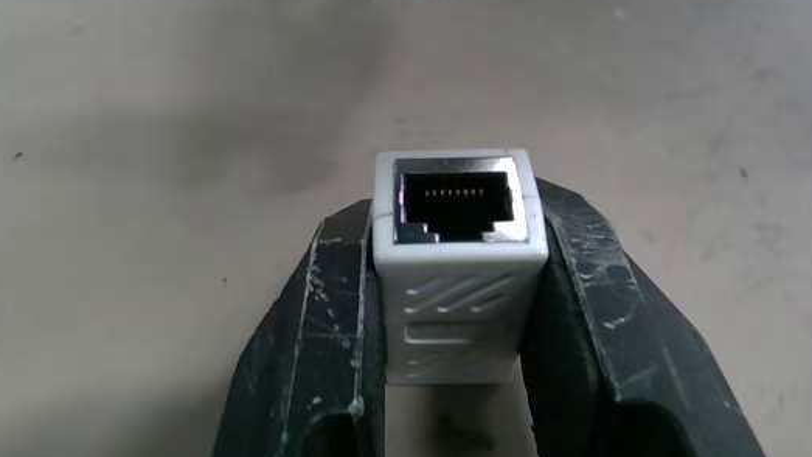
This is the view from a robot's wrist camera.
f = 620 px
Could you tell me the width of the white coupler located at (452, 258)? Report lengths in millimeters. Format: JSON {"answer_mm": 20}
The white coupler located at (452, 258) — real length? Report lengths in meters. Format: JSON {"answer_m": 0.034}
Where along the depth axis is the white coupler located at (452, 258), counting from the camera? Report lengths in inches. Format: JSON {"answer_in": 2.9}
